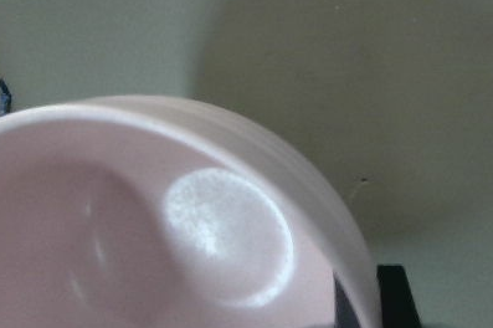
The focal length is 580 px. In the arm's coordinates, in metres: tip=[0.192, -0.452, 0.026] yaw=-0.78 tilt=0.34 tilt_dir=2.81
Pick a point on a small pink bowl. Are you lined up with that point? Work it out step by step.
Small pink bowl: at (118, 241)
Spot straight below the gripper: (392, 247)
Error right in the image ~ -0.081 m
Error up in the image ~ 0.008 m
Image right, in the arm's axes = (cos(yaw), sin(yaw)) = (cos(-0.78), sin(-0.78)) = (0.711, -0.703)
Image up, in the arm's axes = (-sin(yaw), cos(yaw)) = (0.703, 0.711)
Move = error right * image right + error up * image up = -0.081 * (0.711, -0.703) + 0.008 * (0.703, 0.711) = (-0.052, 0.063) m
Goal = tip + move = (0.192, -0.452) + (-0.052, 0.063) = (0.140, -0.389) m
Distance to move = sqrt((-0.052)**2 + 0.063**2) = 0.082 m
Lined up (within 0.02 m)? 0.082 >= 0.02, so no
